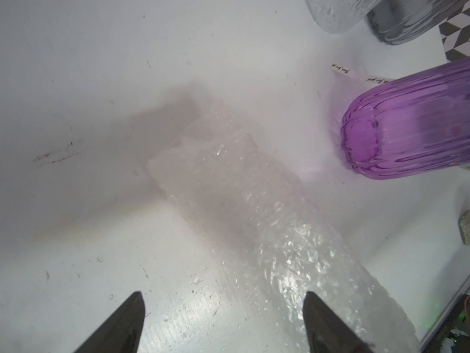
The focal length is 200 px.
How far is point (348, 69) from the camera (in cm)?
26.7
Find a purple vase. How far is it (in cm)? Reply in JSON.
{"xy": [415, 127], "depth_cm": 20.2}
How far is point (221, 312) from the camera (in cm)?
19.9
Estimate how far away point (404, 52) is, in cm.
31.6
